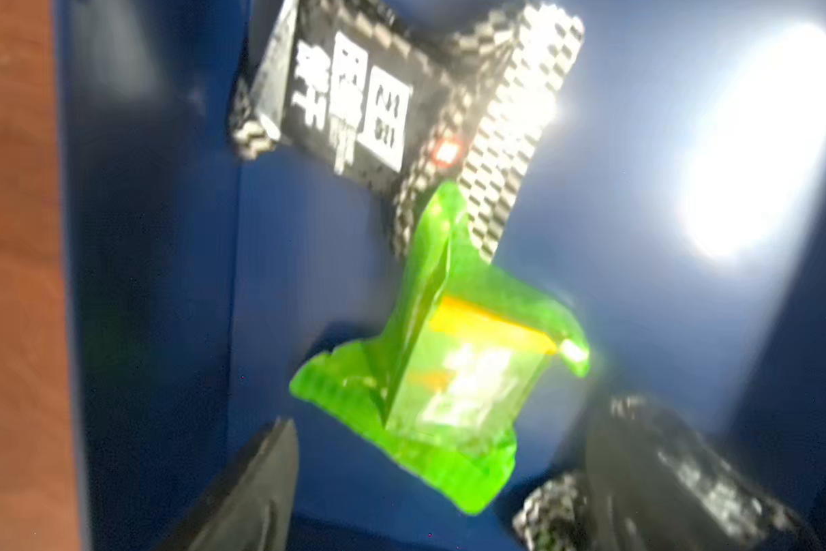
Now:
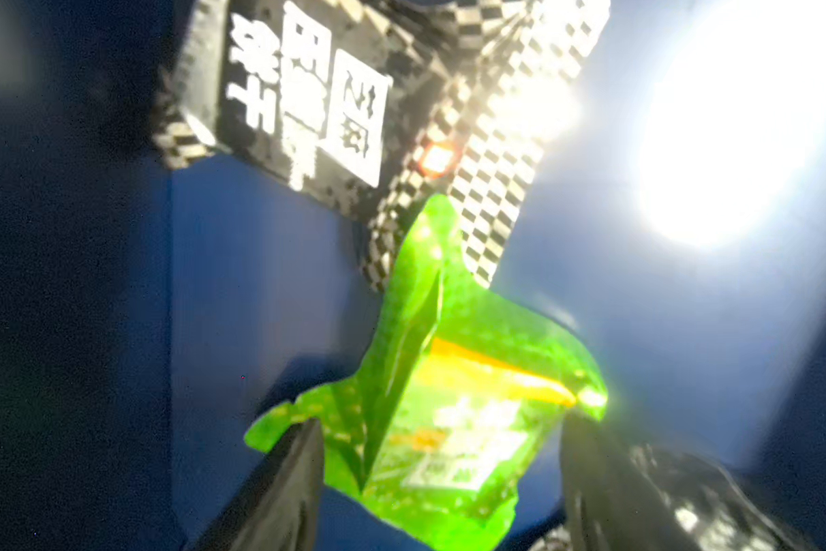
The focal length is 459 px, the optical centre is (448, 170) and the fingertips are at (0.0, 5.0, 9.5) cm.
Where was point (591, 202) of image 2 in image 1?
[576, 193]
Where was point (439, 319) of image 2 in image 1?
[447, 278]
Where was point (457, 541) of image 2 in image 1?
[464, 484]
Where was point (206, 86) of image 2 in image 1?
[275, 94]
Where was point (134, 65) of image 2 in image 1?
[218, 81]
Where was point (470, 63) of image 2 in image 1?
[471, 77]
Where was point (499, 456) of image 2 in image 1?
[496, 398]
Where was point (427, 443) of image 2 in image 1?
[437, 383]
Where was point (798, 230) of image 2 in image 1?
[755, 222]
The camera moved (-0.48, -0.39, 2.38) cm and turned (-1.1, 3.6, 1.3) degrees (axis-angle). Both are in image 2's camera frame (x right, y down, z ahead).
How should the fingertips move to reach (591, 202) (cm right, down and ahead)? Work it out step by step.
In image 1: (576, 193)
Lens distortion: small
Without the rotation = (576, 193) rotated by (1.1, -3.6, -1.3) degrees = (546, 181)
Parallax in x = 546 - 591 = -45 px
Pixels from centre = 546 - 448 = 98 px
Depth = (focal length * move right - pixels from centre * move ahead) / parallax = (459 * (-0.48) - 98 * 2.38) / (-45) = (-220.32 - 233.24) / (-45) = -453.56 / (-45) = 10.1 cm
Right of the camera = (x - centre x) * depth / focal length = (591 - 448) * 10.1 / 459 = 3.1 cm
Down from the camera = (y - centre y) * depth / focal length = (202 - 170) * 10.1 / 459 = 0.7 cm
From the fingertips = (right, down, depth) - fingertips = (3.1, 0.7, 10.1) - (0.0, 5.0, 9.5) = (3.1, -4.3, 0.6) cm
Between the fingers? no
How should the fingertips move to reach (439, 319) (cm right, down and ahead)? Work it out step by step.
In image 1: (447, 278)
Lens distortion: small
Without the rotation = (447, 278) rotated by (1.1, -3.6, -1.3) degrees = (421, 269)
Parallax in y = 269 - 319 = -50 px
Pixels from centre = 269 - 170 = 99 px
Depth = (focal length * move down - pixels from centre * move ahead) / parallax = (459 * (-0.39) - 99 * 2.38) / (-50) = (-179.01 - 235.62) / (-50) = -414.63 / (-50) = 8.3 cm
Right of the camera ~ -0.2 cm
Down from the camera ~ 2.5 cm
From the fingertips = (right, down, depth) - fingertips = (-0.2, 2.5, 8.3) - (0.0, 5.0, 9.5) = (-0.2, -2.5, -1.2) cm
Between the fingers? no
